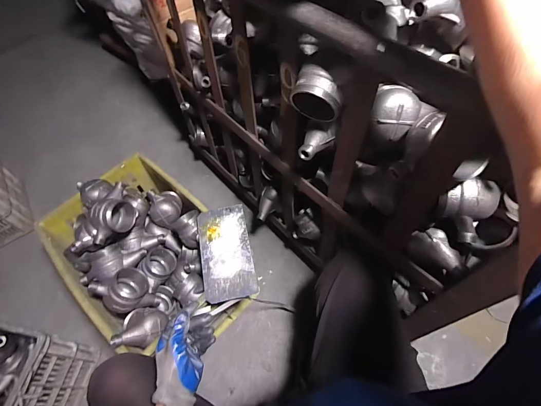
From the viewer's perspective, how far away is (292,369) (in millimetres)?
856

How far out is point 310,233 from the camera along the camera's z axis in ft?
2.613

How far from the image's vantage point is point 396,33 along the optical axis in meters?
0.396

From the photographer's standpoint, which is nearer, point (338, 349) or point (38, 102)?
point (338, 349)

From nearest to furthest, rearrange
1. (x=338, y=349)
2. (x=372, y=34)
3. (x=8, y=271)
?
(x=372, y=34)
(x=338, y=349)
(x=8, y=271)

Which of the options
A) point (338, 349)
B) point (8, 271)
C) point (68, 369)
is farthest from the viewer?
point (8, 271)

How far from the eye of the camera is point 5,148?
1.191m

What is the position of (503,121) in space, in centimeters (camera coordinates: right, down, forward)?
(17.8, -6.3, 24.2)

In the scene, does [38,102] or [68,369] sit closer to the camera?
[68,369]

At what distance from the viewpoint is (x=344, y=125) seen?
1.566 feet

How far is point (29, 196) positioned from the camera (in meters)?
1.219

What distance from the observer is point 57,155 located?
4.358 ft

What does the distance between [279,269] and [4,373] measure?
0.799 m

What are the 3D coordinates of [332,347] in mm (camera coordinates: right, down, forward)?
(113, 264, 568)

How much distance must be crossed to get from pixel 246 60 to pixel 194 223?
420mm

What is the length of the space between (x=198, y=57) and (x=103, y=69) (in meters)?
1.266

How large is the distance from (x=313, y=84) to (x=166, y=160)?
1.082 m

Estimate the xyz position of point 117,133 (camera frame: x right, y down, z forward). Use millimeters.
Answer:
(-765, -348, 1528)

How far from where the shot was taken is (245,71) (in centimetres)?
60.3

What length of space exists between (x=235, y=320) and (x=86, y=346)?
437mm

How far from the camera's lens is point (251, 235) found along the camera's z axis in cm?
110.6

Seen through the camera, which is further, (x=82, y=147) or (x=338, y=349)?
(x=82, y=147)

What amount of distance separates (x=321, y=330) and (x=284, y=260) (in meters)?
0.477
